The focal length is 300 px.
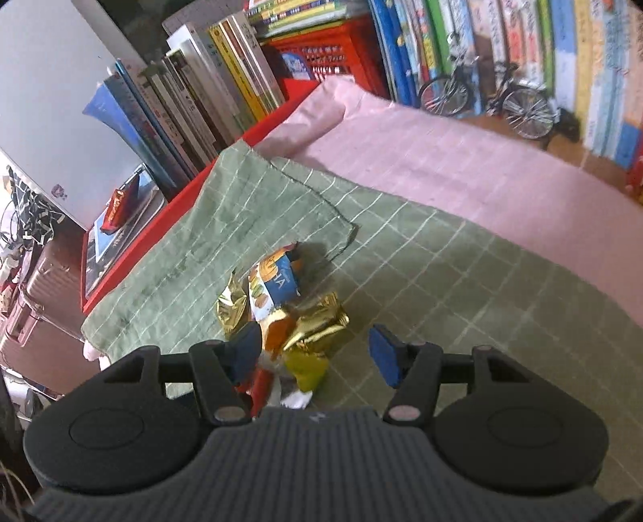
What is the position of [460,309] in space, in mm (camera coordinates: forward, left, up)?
(203, -107, -40)

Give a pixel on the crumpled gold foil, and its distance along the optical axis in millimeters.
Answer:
[318, 321], 216 millimeters

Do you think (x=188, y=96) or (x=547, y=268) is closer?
(x=547, y=268)

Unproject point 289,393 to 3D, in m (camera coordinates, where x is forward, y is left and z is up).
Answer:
(0.219, 0.022, -0.109)

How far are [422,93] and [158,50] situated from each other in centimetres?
54.1

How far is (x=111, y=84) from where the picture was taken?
0.286 metres

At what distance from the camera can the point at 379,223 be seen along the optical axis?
0.913 feet

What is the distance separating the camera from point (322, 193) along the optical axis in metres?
0.331

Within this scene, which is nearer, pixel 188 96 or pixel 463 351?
pixel 463 351

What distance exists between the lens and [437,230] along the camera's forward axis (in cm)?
24.8

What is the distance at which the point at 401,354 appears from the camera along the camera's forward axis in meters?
0.094

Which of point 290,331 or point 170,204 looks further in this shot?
point 170,204

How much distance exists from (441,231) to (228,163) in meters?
0.265

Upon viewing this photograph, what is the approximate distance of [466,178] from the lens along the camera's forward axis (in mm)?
268

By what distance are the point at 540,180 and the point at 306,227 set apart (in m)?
0.249

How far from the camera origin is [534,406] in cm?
4.9

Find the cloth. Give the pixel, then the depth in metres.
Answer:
(402,265), 0.244 metres

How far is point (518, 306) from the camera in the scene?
18.4 centimetres

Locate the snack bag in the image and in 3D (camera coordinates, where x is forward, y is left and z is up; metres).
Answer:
[275, 283], at (0.247, 0.035, -0.022)

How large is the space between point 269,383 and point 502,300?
197 millimetres

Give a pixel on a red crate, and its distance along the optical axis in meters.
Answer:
(322, 60), 0.397 meters
